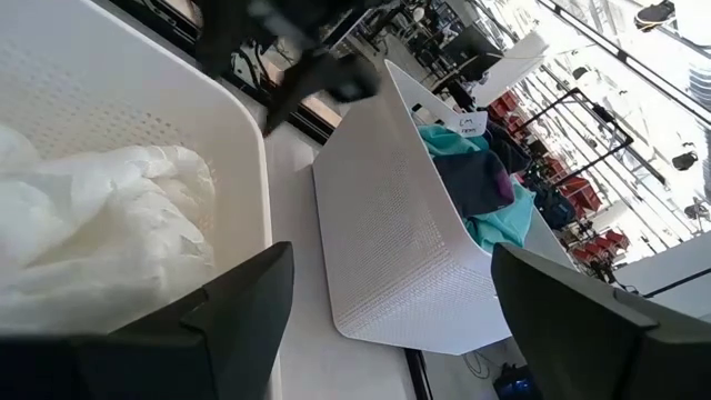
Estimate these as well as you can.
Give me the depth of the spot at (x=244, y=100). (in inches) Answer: 21.8 in.
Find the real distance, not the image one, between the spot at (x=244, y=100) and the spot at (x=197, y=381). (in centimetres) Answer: 55.2 cm.
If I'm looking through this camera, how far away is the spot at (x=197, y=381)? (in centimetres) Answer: 5.5 cm.
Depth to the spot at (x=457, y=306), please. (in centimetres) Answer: 40.9 cm.
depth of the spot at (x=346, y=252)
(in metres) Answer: 0.470 m.
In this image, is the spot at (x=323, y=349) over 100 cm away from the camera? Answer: No.
